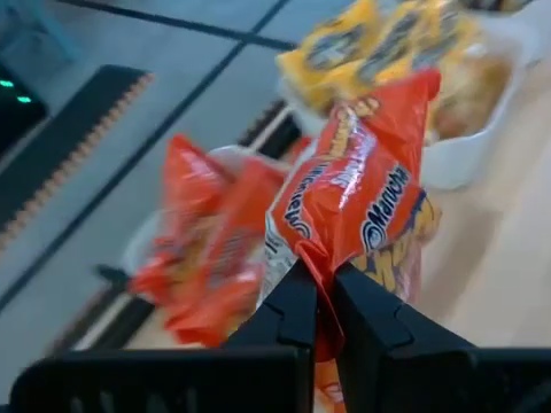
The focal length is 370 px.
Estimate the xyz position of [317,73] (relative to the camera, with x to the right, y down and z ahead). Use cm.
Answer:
(4.0, -12.5, 35.0)

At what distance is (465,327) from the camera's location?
0.910ft

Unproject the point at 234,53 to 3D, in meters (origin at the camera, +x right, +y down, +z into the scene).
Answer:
(-0.224, -0.846, 2.064)

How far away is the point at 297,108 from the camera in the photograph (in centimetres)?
36.2

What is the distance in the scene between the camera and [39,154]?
82.08 inches

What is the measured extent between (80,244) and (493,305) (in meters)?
1.707

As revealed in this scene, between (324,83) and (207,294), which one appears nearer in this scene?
(207,294)

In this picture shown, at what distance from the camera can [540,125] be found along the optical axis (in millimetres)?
351

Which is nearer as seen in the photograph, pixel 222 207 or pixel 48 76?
pixel 222 207

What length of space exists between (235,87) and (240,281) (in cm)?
181.1

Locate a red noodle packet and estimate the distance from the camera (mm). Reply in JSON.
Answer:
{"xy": [358, 207], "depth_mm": 105}

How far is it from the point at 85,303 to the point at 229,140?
0.904 metres

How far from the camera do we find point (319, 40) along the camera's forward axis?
0.352 m

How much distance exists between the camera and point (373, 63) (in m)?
0.321

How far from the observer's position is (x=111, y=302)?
0.371 m

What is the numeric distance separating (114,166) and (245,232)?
1771 millimetres

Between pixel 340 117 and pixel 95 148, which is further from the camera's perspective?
pixel 95 148

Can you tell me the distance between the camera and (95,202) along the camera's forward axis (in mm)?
1758
